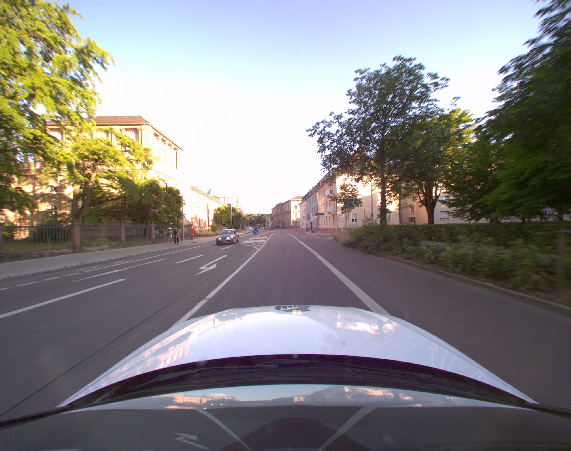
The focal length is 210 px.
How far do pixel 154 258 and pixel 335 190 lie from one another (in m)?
34.9

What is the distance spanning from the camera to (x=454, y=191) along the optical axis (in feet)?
55.7

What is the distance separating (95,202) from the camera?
784 inches

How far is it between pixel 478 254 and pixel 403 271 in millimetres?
2061

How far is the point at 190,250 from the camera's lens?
16.3m

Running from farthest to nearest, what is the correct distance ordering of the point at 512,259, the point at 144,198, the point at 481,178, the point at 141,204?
the point at 141,204 > the point at 144,198 > the point at 481,178 > the point at 512,259

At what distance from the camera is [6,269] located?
30.8 ft

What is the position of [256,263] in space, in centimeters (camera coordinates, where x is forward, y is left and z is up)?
(894, 140, -161)

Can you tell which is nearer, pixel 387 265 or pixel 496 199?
pixel 387 265

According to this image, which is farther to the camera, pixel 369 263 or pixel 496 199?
pixel 496 199

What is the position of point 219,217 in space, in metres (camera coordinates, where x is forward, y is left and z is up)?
(61.27, 19.95, 1.97)

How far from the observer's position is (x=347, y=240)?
15.4 meters

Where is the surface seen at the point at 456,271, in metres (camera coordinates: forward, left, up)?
(6.42, -5.01, -1.40)

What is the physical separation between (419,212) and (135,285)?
4997 centimetres

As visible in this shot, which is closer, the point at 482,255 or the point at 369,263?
the point at 482,255

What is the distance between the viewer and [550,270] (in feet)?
17.7

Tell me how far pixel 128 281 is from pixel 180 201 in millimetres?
20208

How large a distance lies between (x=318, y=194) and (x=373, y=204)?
2017cm

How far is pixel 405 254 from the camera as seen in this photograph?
9063mm

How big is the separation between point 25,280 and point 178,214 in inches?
674

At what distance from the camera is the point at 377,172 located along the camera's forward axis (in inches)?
596

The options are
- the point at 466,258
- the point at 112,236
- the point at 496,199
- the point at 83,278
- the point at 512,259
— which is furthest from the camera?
the point at 112,236

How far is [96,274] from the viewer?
26.9 feet
